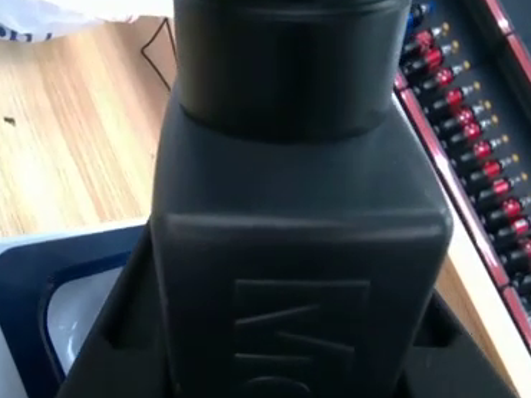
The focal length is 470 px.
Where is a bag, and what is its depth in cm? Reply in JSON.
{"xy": [15, 3], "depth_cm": 20.4}
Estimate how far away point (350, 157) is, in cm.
6.2
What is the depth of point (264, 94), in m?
0.06
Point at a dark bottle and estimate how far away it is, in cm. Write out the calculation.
Position in the image: (435, 55)
Endpoints: (405, 76), (459, 43)
Span in pixels = √((459 - 405)² + (76 - 43)²) = 63 px
True span ≈ 26.0 cm
Distance = focal length · true span / span in pixels = 470 · 26.0 / 63 = 194.0 cm
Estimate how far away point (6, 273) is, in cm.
10.9
